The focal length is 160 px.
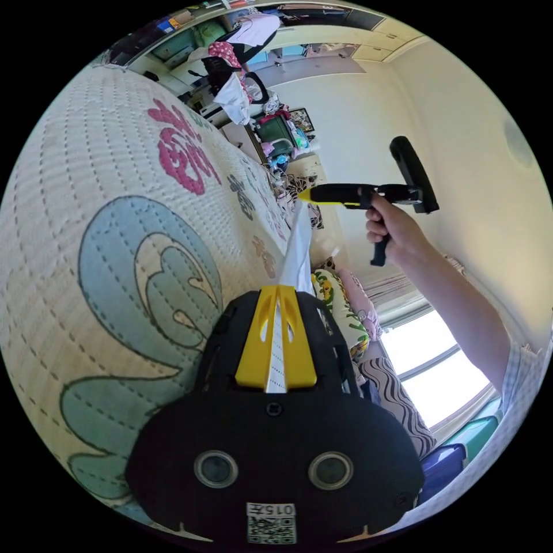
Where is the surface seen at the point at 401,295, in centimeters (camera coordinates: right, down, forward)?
(187.4, 20.7, 205.0)

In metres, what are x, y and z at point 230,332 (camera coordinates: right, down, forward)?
(-0.025, 0.026, 0.081)

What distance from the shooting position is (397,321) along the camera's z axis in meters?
2.03

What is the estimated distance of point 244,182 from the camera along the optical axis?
306mm

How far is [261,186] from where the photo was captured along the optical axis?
625 mm

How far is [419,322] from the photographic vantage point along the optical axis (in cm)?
188.4

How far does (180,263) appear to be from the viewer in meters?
0.09

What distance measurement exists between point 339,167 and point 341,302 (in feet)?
5.53

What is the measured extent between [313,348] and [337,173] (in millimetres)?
2328

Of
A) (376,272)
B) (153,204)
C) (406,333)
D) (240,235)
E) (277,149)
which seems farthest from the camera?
(376,272)

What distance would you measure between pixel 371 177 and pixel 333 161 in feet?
1.85

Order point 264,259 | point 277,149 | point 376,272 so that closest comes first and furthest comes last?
1. point 264,259
2. point 277,149
3. point 376,272

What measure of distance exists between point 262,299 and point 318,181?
2.20 metres

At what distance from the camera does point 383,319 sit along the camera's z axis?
2076 mm

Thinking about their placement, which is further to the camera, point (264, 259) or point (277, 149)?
point (277, 149)

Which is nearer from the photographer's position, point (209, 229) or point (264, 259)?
point (209, 229)

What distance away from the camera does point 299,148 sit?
1416mm

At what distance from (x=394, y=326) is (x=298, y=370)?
265.8 cm

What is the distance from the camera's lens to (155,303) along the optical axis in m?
0.06

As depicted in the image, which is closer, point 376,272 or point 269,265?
point 269,265

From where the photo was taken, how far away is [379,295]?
84.70 inches

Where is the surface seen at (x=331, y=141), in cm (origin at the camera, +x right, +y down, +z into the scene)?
(66.4, -174.7, 150.3)

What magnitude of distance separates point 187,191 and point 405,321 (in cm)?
282.1
